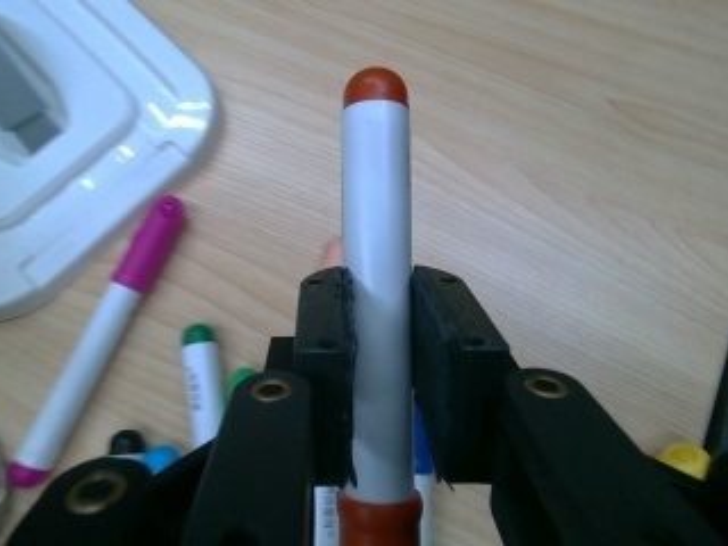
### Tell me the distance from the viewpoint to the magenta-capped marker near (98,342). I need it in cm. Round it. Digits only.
21

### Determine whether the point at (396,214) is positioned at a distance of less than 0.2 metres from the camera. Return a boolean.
true

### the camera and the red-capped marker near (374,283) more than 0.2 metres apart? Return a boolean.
false

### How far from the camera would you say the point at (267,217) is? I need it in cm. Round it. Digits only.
24

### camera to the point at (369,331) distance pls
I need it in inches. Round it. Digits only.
4

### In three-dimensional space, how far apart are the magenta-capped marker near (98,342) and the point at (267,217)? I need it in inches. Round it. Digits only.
4

